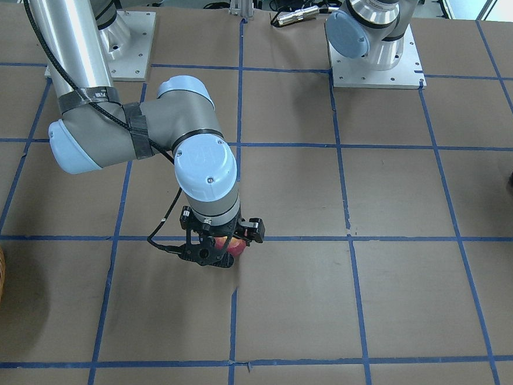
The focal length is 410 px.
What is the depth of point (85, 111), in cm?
53.0
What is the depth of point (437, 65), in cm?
113.8
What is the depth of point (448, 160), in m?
0.979
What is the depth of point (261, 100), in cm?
104.1
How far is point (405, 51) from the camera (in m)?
1.126
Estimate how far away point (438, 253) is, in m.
0.859
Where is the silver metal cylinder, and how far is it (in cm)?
(309, 13), 121.2 cm
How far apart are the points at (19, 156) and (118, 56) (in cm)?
35.3
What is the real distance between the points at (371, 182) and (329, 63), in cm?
36.8
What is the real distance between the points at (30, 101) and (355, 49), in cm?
79.4
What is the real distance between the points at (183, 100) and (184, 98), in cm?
0.2
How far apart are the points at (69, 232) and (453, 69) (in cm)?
106.1
